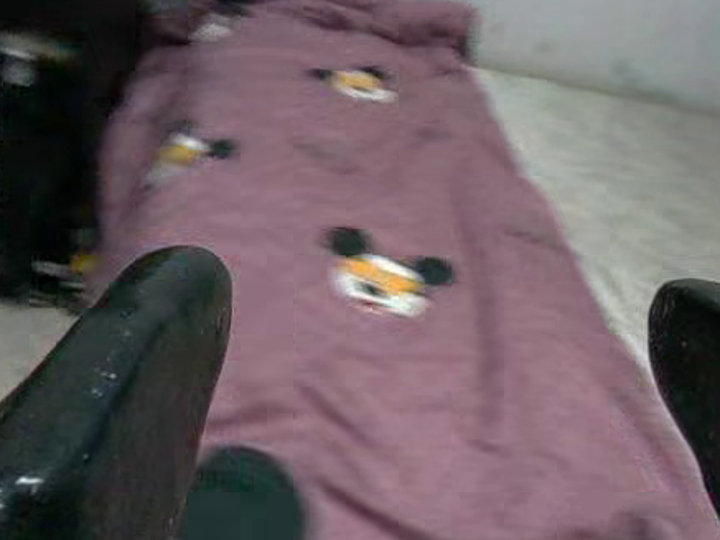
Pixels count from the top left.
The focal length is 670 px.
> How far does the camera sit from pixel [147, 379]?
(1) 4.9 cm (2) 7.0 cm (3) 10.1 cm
(2) 7.0 cm
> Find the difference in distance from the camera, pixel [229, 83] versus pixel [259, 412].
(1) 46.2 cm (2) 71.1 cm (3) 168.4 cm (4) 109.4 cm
(1) 46.2 cm
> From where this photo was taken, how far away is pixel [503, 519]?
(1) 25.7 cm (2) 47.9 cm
(2) 47.9 cm
